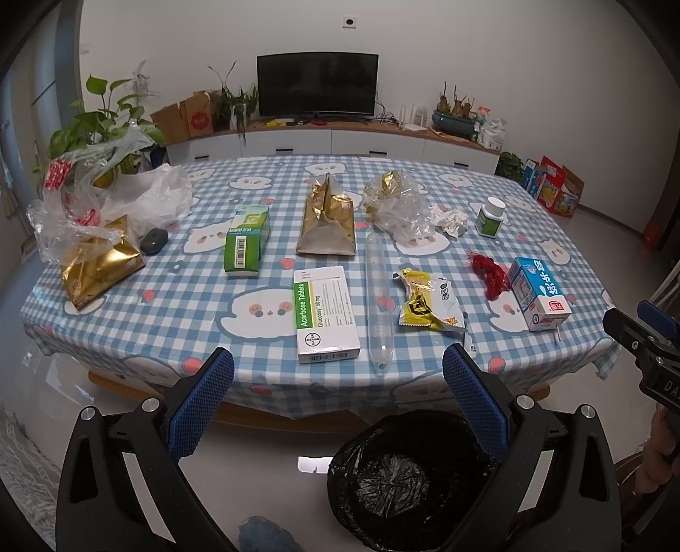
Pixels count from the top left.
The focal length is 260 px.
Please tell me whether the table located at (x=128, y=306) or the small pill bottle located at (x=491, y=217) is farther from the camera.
the small pill bottle
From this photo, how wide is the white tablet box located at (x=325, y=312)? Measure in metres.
0.060 metres
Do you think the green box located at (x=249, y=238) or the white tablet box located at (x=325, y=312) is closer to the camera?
the white tablet box
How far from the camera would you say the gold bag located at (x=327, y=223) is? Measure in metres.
0.320 metres
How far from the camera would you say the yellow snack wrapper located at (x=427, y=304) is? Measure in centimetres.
31.1 centimetres
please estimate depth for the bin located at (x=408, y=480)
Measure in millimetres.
495 millimetres
